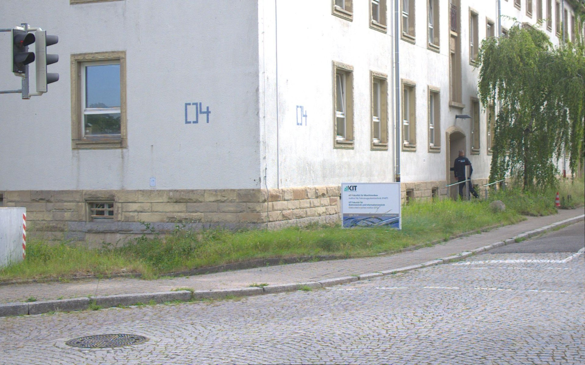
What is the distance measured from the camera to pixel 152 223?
2342cm

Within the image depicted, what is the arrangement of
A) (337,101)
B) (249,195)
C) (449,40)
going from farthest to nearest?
(449,40)
(337,101)
(249,195)

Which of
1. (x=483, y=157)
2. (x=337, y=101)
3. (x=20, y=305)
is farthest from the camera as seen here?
(x=483, y=157)

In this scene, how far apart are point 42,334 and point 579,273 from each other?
850 centimetres

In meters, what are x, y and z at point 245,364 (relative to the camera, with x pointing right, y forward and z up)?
(-0.36, 8.44, -1.49)

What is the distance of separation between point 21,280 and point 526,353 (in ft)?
25.5

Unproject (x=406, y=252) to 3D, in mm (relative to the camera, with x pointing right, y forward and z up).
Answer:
(2165, 19554, -1382)

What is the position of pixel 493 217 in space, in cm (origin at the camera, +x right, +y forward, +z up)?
(546, 2805, -104)

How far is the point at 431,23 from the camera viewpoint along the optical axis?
34.4 m

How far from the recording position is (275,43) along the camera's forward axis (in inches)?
916

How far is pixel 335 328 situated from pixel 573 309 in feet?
9.74

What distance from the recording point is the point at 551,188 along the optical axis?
4058cm

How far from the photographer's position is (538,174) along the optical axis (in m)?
39.0

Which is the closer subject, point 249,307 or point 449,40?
point 249,307

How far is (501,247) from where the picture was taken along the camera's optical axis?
21337 mm

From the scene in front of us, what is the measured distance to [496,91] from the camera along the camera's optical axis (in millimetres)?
41443

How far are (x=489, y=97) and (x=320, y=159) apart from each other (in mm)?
17832

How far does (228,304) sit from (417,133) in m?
21.4

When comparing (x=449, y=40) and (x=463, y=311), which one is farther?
(x=449, y=40)

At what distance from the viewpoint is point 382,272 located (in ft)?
54.4

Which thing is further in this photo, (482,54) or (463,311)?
(482,54)

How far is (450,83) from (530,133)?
16.5 ft

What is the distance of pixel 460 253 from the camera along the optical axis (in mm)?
19969
